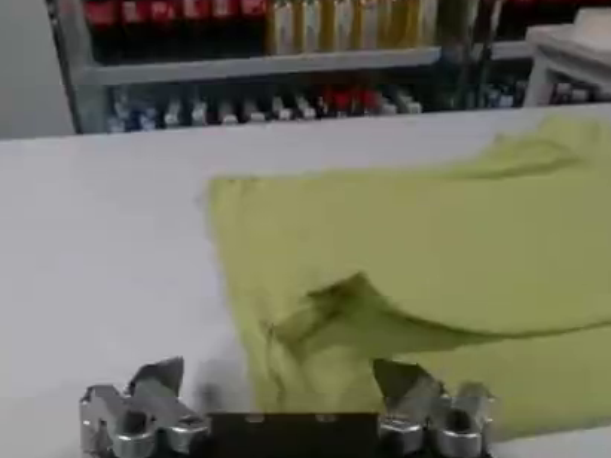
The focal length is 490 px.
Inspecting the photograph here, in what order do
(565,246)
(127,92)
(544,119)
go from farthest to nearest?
(127,92) > (544,119) > (565,246)

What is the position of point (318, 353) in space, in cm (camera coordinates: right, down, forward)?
(0.6, 6.6, 25.9)

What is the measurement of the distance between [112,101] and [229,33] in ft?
1.496

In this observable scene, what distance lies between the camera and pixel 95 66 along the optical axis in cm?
116.8

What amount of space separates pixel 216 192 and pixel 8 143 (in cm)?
29.8

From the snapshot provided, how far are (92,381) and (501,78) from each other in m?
1.490

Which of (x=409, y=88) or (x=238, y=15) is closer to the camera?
(x=238, y=15)

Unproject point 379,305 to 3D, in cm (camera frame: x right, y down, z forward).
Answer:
(4.2, 4.4, 28.7)

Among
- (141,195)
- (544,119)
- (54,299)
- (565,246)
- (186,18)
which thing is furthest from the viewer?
(186,18)

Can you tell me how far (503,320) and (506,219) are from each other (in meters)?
0.127

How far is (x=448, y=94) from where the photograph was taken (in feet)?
4.340

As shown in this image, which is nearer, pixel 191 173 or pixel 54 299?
pixel 54 299

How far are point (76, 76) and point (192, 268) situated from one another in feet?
3.254

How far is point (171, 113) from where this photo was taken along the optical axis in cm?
130.0

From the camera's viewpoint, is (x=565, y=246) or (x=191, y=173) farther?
(x=191, y=173)

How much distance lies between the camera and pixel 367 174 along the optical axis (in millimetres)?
456

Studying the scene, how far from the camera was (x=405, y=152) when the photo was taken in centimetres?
51.2

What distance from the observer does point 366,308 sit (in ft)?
0.950

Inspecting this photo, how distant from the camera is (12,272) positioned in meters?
0.315

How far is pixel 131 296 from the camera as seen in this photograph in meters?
0.298

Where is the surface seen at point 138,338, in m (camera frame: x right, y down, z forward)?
(-0.093, 0.061, 0.264)

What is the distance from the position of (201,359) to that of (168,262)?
100 mm

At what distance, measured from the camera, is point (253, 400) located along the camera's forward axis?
0.230 metres
